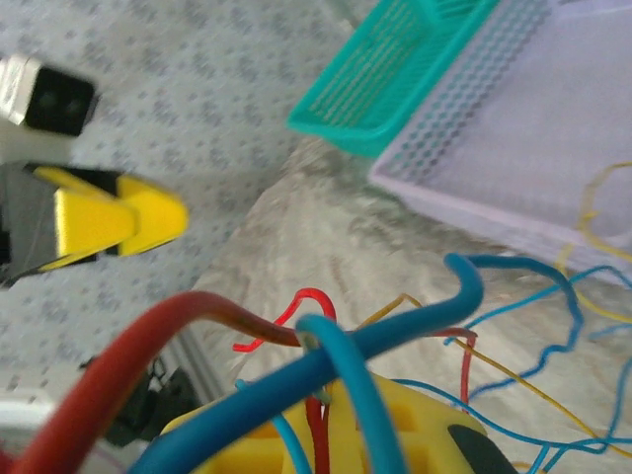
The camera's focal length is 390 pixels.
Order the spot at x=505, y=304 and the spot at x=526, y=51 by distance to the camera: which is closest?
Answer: the spot at x=505, y=304
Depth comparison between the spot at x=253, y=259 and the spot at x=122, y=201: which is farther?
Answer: the spot at x=253, y=259
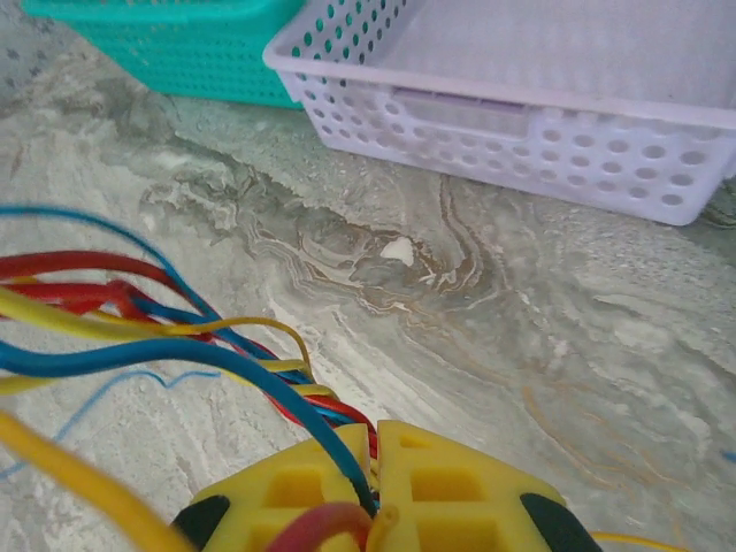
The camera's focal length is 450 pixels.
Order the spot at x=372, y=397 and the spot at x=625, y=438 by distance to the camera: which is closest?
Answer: the spot at x=625, y=438
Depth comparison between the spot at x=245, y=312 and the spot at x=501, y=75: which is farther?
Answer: the spot at x=501, y=75
